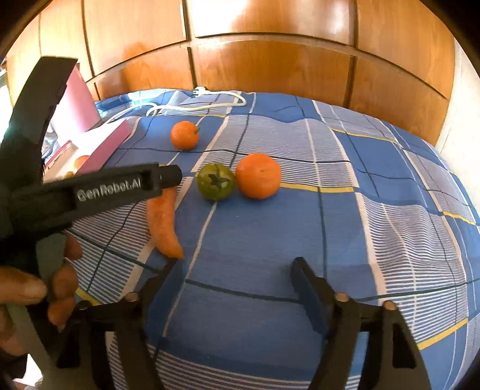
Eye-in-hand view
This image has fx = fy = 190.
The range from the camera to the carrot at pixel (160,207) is 0.13 metres.
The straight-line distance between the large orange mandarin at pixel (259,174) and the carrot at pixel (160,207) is 0.08 metres.
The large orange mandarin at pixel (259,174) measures 0.04 metres across.
